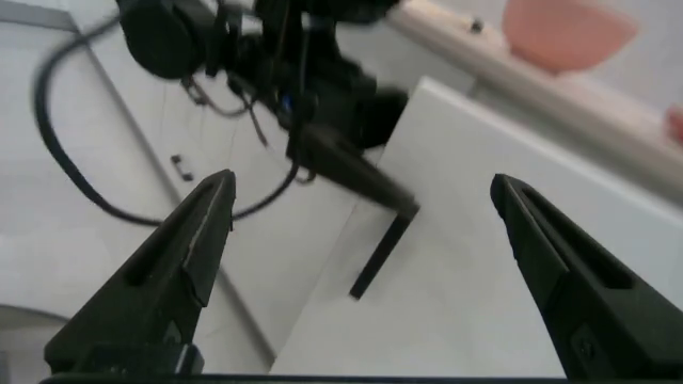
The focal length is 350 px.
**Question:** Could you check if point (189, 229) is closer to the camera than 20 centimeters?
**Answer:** yes

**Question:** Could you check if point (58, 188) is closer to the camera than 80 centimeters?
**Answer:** no

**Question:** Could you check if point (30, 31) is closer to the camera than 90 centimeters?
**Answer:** no

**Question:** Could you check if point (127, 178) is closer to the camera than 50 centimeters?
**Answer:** no

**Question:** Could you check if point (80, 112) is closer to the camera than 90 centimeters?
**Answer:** no

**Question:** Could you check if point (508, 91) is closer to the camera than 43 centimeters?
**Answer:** yes

